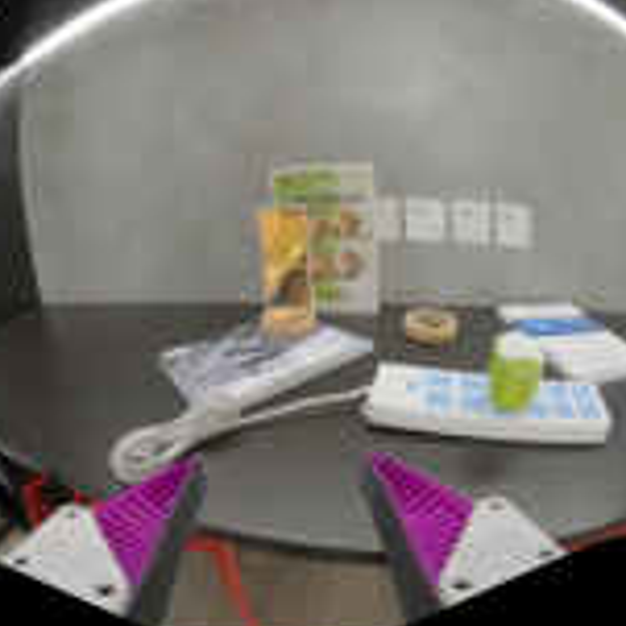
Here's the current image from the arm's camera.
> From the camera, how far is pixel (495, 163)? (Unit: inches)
25.8
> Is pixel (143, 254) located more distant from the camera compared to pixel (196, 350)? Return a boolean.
True
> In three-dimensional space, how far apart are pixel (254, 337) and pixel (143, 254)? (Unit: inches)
18.5
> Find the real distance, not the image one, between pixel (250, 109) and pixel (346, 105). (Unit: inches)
8.4
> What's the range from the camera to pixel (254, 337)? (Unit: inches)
25.3
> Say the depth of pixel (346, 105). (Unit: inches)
26.7
